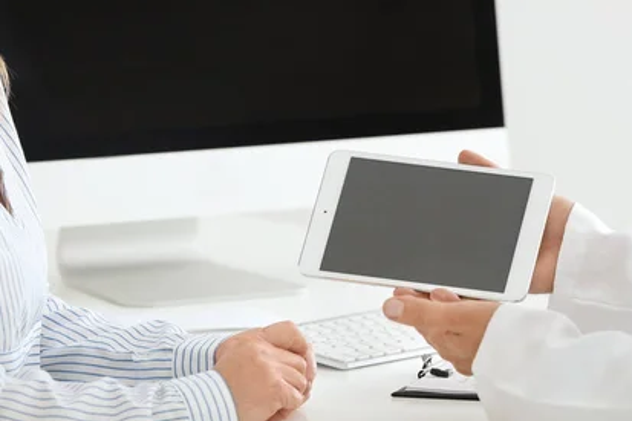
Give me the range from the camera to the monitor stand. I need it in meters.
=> 2.68 metres
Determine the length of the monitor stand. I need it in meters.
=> 0.29 metres
